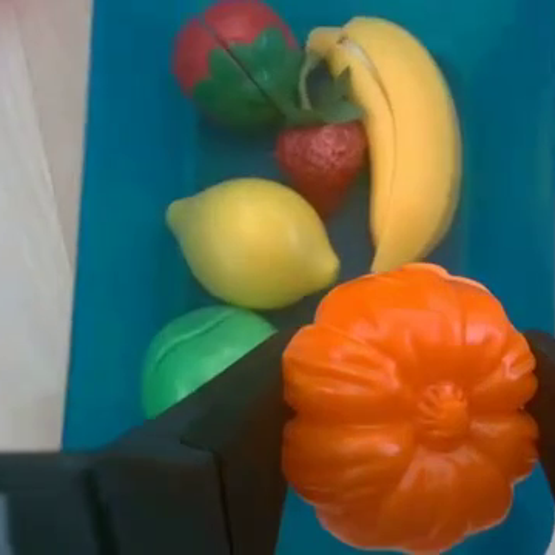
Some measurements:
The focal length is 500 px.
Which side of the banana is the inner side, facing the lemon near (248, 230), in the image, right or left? left
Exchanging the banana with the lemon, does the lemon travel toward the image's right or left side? right
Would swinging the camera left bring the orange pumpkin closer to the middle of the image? no
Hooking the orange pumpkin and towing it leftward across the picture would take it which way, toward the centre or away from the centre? toward the centre
